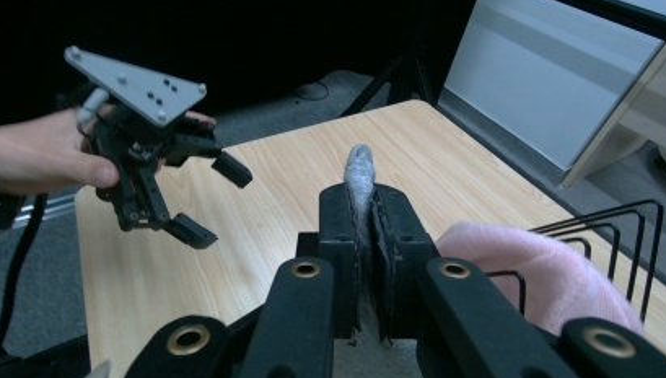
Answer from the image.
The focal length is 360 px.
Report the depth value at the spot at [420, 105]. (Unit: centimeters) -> Looks like 68.0 cm.
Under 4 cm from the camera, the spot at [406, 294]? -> No.
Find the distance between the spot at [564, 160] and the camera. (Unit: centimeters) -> 140.7 cm, roughly.
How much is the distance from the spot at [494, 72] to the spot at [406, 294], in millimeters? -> approx 1714 mm
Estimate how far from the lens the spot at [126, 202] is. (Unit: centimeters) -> About 26.2 cm.
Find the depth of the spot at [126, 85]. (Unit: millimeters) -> About 241 mm from the camera.
